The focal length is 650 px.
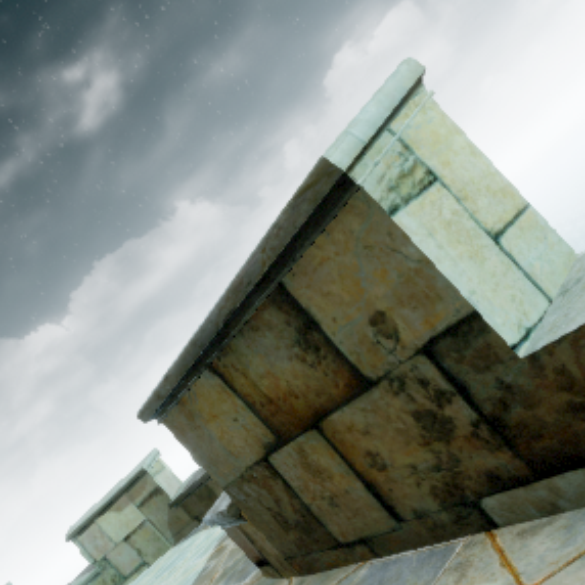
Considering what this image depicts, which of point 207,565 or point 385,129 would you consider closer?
point 385,129

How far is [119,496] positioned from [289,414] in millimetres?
9019

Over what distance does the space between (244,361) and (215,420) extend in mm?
613

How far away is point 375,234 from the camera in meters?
2.32

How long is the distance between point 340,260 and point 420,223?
0.31 m

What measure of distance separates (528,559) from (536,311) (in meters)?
0.84

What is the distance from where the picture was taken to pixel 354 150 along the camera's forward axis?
2273mm

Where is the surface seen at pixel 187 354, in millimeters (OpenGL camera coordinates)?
(-536, -320, -3265)

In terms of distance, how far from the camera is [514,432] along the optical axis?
2357 millimetres

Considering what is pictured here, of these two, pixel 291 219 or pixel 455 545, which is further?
pixel 455 545

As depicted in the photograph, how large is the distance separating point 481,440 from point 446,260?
2.27 ft

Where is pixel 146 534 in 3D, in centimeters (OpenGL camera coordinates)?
(-262, -435, -1099)

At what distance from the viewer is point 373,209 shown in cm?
228

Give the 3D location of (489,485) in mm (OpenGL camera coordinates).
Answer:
(745, -750, -2544)

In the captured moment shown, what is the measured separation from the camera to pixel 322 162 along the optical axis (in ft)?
7.28

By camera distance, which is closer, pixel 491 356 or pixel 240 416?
pixel 491 356

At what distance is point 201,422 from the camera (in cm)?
367

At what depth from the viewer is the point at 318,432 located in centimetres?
304

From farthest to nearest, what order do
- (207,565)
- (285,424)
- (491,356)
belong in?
(207,565)
(285,424)
(491,356)

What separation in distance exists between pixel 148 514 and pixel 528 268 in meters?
9.98

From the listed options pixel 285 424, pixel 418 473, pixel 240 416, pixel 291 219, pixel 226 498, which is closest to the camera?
pixel 291 219

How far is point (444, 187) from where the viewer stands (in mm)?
2441

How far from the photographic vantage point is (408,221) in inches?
89.7
